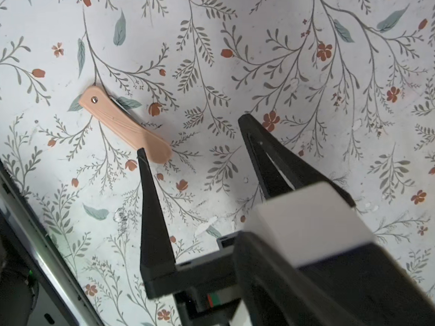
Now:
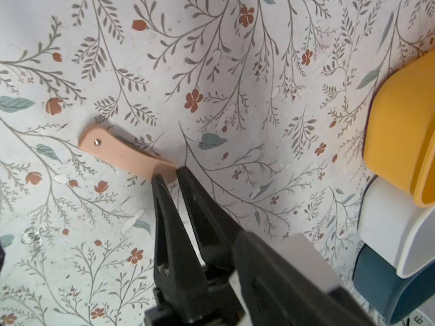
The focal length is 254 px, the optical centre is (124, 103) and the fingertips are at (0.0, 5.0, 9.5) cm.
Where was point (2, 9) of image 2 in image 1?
[131, 37]
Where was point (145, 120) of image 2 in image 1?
[225, 132]
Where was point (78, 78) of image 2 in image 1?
[175, 90]
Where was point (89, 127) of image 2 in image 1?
[178, 130]
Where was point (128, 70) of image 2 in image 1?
[214, 87]
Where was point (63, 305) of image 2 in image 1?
[135, 293]
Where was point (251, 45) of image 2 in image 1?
[329, 77]
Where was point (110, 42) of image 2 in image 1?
[203, 64]
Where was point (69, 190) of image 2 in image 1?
[156, 182]
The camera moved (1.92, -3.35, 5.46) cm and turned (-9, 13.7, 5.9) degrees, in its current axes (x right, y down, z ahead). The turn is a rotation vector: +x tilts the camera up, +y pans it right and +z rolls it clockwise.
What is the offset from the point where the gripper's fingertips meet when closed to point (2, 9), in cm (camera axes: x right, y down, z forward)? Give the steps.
Same point in image 1: (131, 37)
Lens distortion: small
With the camera's turn undone = (131, 37) rotated by (9, -13.7, -5.9) degrees = (58, -7)
Disparity in x = 58 − 2 = 56 px
Pixels from centre = 58 − 124 = -66 px
Depth = (focal length × move right − pixels from centre × move ahead) / disparity = (254 × 1.92 − (-66) × 5.46) / 56 = (487.68 − (-360.36)) / 56 = 848.04 / 56 = 15.1 cm
Right of the camera ≈ -7.3 cm
Down from the camera ≈ -5.2 cm
From the fingertips = (right, down, depth) − fingertips = (-7.3, -5.2, 15.1) − (0.0, 5.0, 9.5) = (-7.3, -10.2, 5.6) cm
Between the fingers? no
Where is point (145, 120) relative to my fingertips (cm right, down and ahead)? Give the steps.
Same point in image 1: (225, 132)
Lens distortion: small
With the camera's turn undone = (225, 132) rotated by (9, -13.7, -5.9) degrees = (160, 84)
Disparity in y = 84 − 120 = -36 px
Pixels from centre = 84 − 103 = -19 px
Depth = (focal length × move down − pixels from centre × move ahead) / disparity = (254 × (-3.35) − (-19) × 5.46) / (-36) = (-850.9 − (-103.74)) / (-36) = -747.16 / (-36) = 20.8 cm
Right of the camera = (x − centre x) × depth / focal length = (145 − 124) × 20.8 / 254 = 1.7 cm
Down from the camera = (y − centre y) × depth / focal length = (120 − 103) × 20.8 / 254 = 1.4 cm
From the fingertips = (right, down, depth) − fingertips = (1.7, 1.4, 20.8) − (0.0, 5.0, 9.5) = (1.7, -3.6, 11.3) cm
Between the fingers? no
